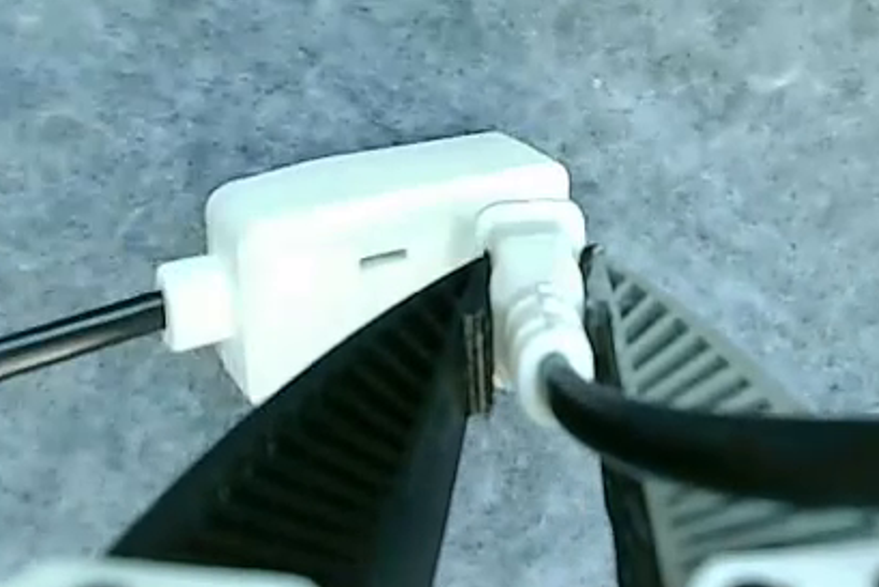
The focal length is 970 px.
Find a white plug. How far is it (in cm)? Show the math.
Pixel: (321, 246)
Edges: (165, 331), (535, 153)
Apparent size = sqrt((535 - 165)^2 + (331 - 153)^2) = 411 px
Physical size ≈ 5.8 cm
Depth = focal length * physical size / apparent size = 970 * 5.8 / 411 = 13.7 cm
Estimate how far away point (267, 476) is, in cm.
9.0
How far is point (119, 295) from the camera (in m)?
0.154
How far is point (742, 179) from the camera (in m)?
0.164
